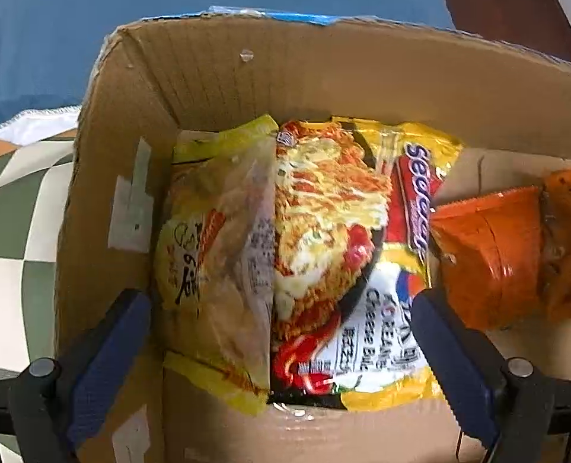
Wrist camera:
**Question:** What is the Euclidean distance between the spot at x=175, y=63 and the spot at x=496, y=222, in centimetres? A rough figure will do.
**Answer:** 18 centimetres

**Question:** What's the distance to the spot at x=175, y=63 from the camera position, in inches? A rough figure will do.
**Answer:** 5 inches

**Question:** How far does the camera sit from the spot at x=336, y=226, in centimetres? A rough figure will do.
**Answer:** 17 centimetres

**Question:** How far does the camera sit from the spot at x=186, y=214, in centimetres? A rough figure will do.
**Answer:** 17 centimetres

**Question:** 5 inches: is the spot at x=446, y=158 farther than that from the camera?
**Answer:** yes

